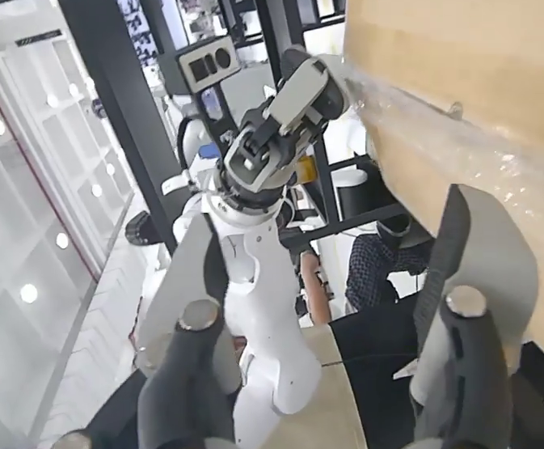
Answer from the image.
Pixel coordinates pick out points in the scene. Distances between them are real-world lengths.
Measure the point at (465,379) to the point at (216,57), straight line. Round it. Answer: about 33 cm
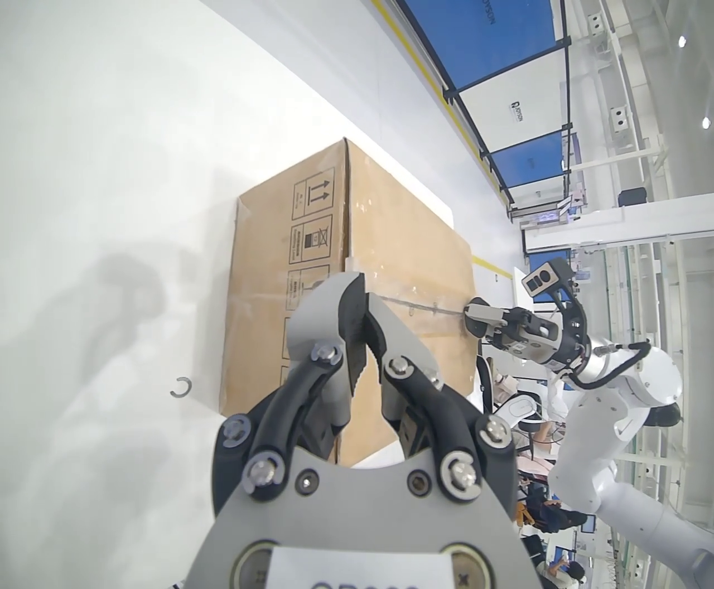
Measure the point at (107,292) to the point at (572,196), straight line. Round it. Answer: about 652 cm
